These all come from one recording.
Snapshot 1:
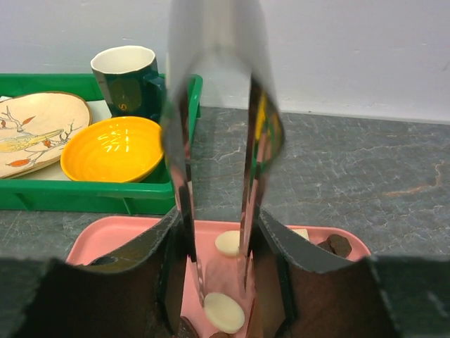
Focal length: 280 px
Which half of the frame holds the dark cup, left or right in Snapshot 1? Left.
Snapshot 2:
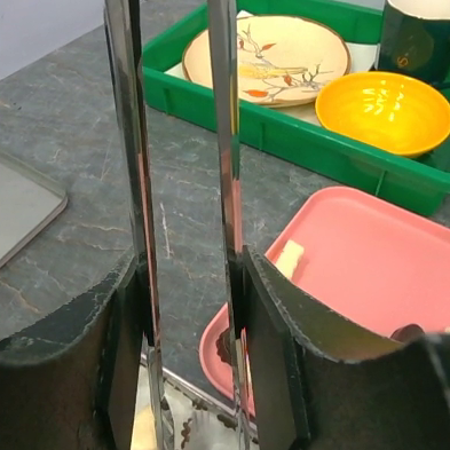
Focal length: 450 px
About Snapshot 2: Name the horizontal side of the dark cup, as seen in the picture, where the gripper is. Left.
